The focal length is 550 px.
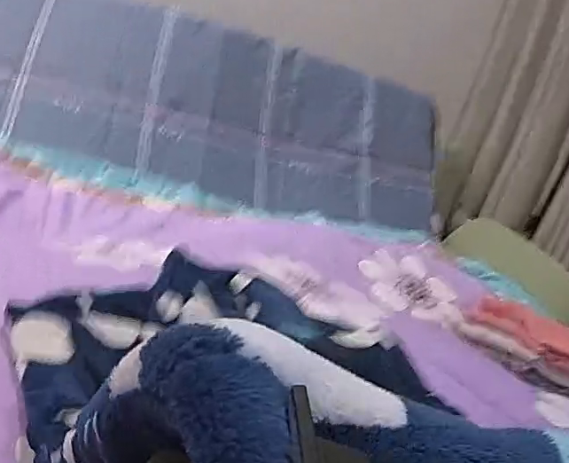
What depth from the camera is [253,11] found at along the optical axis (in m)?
1.490

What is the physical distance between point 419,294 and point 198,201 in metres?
0.509

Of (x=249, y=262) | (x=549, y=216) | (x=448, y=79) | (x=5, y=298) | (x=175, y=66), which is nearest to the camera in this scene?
(x=5, y=298)

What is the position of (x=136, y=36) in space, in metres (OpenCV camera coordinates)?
(-0.352, -0.474, 1.228)

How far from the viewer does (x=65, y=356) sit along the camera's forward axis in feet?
1.297

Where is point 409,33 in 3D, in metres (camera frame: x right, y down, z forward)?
(0.424, -0.669, 1.724)

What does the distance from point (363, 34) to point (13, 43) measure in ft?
3.478

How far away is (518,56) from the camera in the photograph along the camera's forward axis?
175.4cm

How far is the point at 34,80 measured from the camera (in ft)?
3.505

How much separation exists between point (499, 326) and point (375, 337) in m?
0.308

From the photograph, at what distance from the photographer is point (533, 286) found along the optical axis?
1.305 m

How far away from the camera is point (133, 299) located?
51.3 cm

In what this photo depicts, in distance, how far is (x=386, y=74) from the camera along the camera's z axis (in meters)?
1.749

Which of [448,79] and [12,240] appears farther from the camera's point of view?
[448,79]

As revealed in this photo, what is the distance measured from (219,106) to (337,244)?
0.482m

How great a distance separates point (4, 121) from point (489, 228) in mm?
1348

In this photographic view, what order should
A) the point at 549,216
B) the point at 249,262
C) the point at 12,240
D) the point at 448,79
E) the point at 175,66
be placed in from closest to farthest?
1. the point at 12,240
2. the point at 249,262
3. the point at 175,66
4. the point at 549,216
5. the point at 448,79

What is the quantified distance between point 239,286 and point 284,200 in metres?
0.760

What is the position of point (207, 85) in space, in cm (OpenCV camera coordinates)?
(-18.5, -36.0, 130.2)

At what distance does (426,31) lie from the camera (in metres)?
1.748

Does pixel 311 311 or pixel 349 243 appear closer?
pixel 311 311

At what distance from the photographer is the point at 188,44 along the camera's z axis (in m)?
1.293

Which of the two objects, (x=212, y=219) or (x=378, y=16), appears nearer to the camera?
(x=212, y=219)
